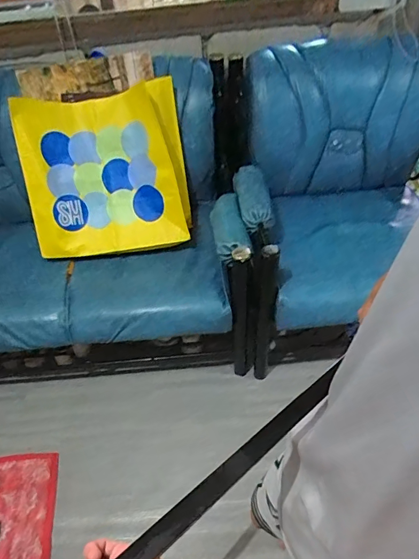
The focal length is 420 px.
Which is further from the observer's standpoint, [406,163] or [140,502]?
[406,163]

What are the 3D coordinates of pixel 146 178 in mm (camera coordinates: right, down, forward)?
(-203, -283, 1444)

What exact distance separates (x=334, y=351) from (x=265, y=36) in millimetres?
1095

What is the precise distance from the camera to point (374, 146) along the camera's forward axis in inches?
63.25

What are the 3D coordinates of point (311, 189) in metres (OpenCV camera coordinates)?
(0.370, -0.282, 1.657)

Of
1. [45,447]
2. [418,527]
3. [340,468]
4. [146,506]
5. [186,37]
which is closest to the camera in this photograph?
[418,527]

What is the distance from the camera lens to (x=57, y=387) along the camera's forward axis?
5.167ft

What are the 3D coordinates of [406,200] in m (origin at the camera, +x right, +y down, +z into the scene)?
(0.727, -0.244, 1.670)

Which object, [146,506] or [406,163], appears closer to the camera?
[146,506]

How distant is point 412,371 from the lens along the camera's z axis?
24.5 centimetres

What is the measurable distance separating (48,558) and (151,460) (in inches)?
17.08

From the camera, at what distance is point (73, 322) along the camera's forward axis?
129.6 cm

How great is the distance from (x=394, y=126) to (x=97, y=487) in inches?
62.10

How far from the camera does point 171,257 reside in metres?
1.477

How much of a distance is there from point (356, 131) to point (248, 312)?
27.60 inches

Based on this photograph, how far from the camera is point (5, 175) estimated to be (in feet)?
5.322

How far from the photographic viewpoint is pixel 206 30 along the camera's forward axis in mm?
1670

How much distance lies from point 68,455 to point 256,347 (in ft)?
2.596

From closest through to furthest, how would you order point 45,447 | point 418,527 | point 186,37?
1. point 418,527
2. point 45,447
3. point 186,37

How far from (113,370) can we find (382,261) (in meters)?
1.058

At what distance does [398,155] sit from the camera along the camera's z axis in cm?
163.8

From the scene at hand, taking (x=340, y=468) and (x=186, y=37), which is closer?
(x=340, y=468)

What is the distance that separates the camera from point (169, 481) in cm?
127.1
